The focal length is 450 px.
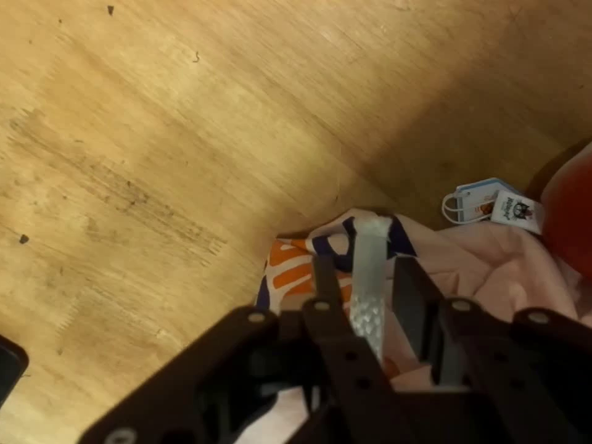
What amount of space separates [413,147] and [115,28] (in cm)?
17.5

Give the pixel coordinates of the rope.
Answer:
[370, 290]

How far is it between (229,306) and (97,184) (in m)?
0.11

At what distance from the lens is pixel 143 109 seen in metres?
0.25

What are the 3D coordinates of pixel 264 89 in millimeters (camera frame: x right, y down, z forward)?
(-18, -73, 249)

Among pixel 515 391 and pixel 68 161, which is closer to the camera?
pixel 515 391

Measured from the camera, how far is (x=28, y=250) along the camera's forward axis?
0.28 meters

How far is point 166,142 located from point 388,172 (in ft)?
0.42

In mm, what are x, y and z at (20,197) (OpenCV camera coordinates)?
(-165, -15, 267)

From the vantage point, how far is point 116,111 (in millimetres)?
253

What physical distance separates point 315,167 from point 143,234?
0.11 m

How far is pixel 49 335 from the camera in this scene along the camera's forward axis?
292mm

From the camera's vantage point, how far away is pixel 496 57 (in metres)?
0.24

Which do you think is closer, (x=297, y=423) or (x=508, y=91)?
(x=297, y=423)

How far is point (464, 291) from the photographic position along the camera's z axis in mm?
228

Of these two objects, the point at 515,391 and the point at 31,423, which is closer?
the point at 515,391

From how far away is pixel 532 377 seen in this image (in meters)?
0.09

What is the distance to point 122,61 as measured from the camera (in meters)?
0.24
